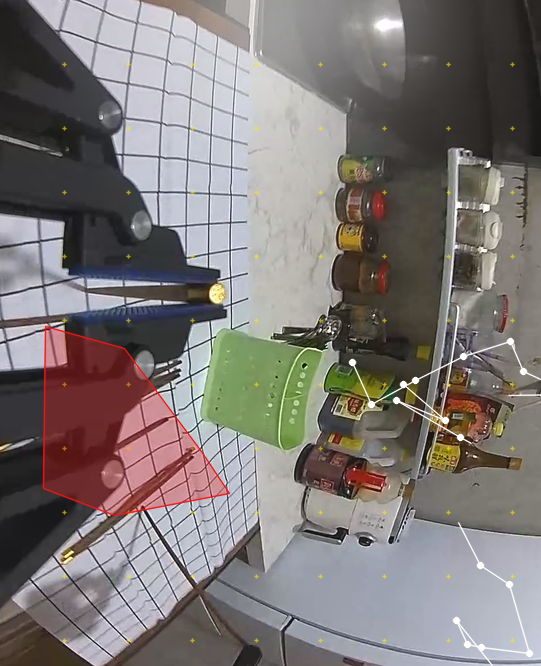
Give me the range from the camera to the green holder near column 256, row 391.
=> 0.465 metres
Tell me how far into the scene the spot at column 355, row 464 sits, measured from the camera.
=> 0.815 metres
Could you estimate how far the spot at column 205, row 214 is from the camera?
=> 0.432 metres
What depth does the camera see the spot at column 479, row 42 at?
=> 0.493 metres
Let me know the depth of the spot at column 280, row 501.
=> 0.824 metres
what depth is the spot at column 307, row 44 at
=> 0.517 metres
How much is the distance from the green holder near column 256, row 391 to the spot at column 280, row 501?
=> 0.505 metres
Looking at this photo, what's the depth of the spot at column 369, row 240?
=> 0.804 metres
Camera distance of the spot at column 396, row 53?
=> 0.598 metres
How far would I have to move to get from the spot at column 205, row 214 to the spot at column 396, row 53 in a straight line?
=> 0.652 metres
